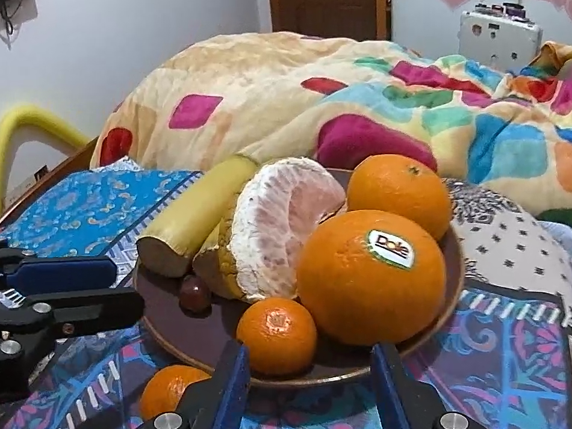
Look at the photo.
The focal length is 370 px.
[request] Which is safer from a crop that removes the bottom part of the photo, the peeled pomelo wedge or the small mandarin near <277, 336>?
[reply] the peeled pomelo wedge
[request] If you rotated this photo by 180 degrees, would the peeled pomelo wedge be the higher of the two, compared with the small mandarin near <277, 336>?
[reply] no
